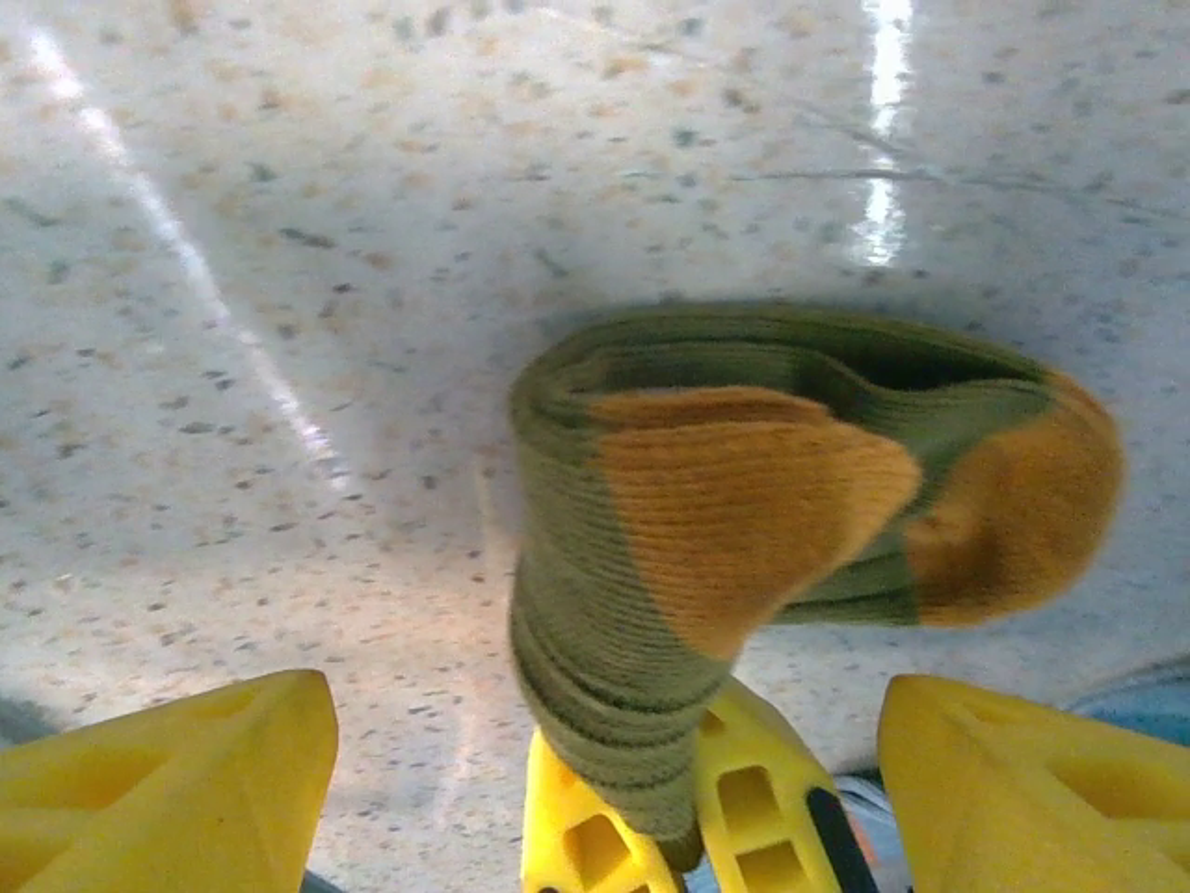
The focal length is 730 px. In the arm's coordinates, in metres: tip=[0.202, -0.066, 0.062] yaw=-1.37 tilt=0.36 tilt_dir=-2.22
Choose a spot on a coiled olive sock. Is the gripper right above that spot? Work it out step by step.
Coiled olive sock: pixel (737, 469)
Spot straight below the gripper: (578, 610)
Offset right in the picture ≈ 0.021 m
Offset up in the picture ≈ 0.024 m
Picture right, in the arm's axes = (cos(yaw), sin(yaw)) = (cos(-1.37), sin(-1.37)) = (0.199, -0.980)
Picture up, in the arm's axes = (-sin(yaw), cos(yaw)) = (0.980, 0.199)
Move = offset right × picture right + offset up × picture up = 0.021 × (0.199, -0.980) + 0.024 × (0.980, 0.199) = (0.028, -0.016) m
New position = tip + move = (0.202, -0.066) + (0.028, -0.016) = (0.230, -0.082) m
Distance to move = √(0.028² + (-0.016)²) = 0.032 m
Lined up (within 0.02 m)? 0.032 ≥ 0.02, so no
